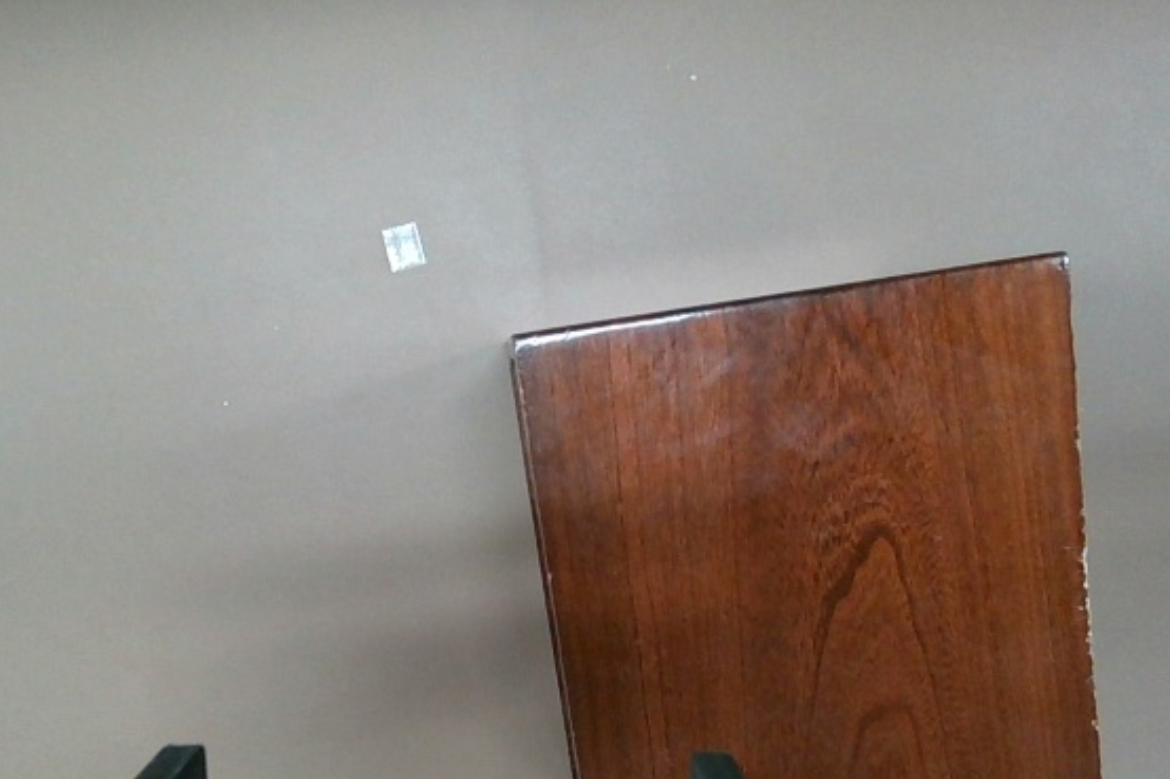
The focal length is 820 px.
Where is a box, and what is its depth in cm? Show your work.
Location: (833, 600)
Endpoints: (551, 627), (1086, 593)
Size in pixels = √((1086 − 551)² + (627 − 593)²) = 536 px
Real size ≈ 25.7 cm
Depth = focal length × real size ÷ size in pixels = 820 × 25.7 ÷ 536 = 39.3 cm
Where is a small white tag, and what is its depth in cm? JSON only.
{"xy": [404, 250], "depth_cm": 56.0}
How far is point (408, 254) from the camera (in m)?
0.561
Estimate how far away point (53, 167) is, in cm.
54.7
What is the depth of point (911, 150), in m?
0.562
